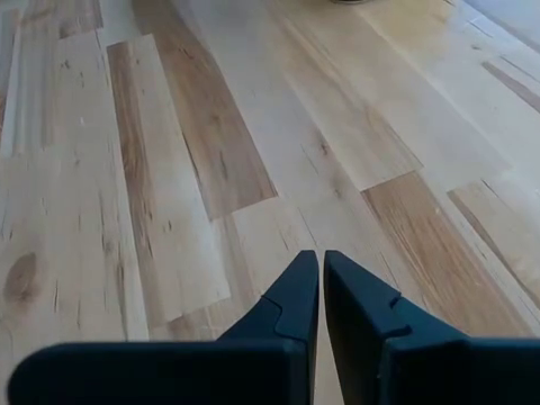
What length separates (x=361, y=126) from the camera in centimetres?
24.4

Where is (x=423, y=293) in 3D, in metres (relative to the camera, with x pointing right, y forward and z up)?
(0.075, 0.174, -0.044)

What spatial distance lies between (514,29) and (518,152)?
0.137 m

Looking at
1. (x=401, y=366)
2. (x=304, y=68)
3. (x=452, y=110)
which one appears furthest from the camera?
(x=304, y=68)

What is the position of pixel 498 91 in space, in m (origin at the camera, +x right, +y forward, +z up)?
(0.160, 0.246, 0.078)

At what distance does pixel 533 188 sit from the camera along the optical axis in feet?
0.651

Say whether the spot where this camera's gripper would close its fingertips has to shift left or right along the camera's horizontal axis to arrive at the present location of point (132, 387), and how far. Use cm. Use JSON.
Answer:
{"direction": "left", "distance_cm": 3.0}

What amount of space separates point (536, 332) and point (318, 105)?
7.37 inches

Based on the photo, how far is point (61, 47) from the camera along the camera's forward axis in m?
0.357

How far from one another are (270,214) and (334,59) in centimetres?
15.4

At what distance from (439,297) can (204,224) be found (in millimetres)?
133

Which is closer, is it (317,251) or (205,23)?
(317,251)

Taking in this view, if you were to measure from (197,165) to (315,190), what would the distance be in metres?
0.081

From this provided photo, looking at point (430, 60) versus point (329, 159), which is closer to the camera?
point (329, 159)

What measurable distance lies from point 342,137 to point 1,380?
0.227 metres

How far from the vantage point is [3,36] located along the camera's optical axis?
385mm

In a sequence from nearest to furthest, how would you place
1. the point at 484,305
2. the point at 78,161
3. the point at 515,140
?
the point at 484,305, the point at 515,140, the point at 78,161

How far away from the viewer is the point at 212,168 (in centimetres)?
24.1

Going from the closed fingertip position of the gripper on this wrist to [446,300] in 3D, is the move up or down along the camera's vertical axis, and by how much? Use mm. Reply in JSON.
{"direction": "down", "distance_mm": 28}

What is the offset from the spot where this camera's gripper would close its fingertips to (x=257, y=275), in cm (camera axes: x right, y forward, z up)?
(-2.3, 8.5, -1.9)

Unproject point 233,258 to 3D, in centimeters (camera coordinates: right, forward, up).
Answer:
(-2.0, 20.1, -3.0)

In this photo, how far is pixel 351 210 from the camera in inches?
8.15

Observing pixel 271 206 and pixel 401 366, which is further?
pixel 271 206

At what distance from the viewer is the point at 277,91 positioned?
27.7 cm

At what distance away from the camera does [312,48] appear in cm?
30.3

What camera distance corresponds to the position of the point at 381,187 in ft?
0.700

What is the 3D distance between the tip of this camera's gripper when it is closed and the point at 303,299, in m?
0.037
